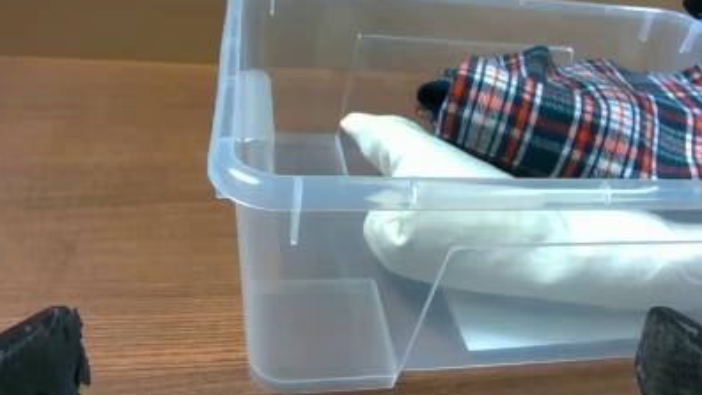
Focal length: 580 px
range to the cream roll located at (578, 247) from gripper tips - 6.4 in.
range to the plaid cloth located at (628, 114) from gripper tips - 10.3 in.
